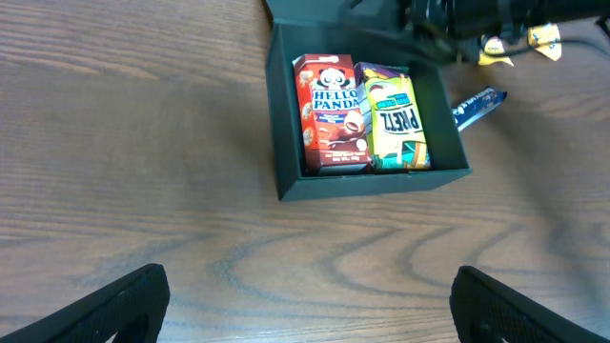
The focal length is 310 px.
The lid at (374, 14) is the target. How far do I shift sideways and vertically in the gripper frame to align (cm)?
right: 8.2 cm, then up: 8.0 cm
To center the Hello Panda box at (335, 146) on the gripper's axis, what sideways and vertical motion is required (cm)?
right: 3.1 cm, then down: 5.2 cm
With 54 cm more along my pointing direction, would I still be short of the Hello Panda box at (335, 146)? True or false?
false
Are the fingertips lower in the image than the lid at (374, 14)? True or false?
true
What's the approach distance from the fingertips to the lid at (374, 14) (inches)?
14.0 in
